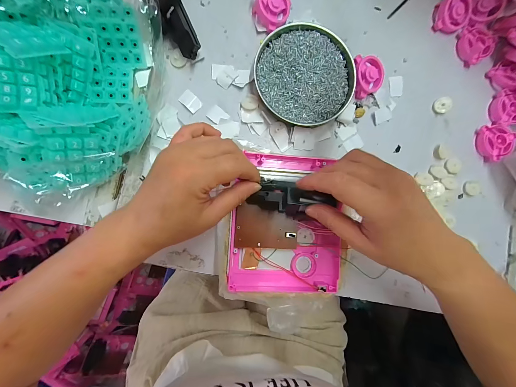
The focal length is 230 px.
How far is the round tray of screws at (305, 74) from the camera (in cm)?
31.0
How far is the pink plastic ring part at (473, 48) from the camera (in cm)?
34.4
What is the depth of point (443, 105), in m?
0.334
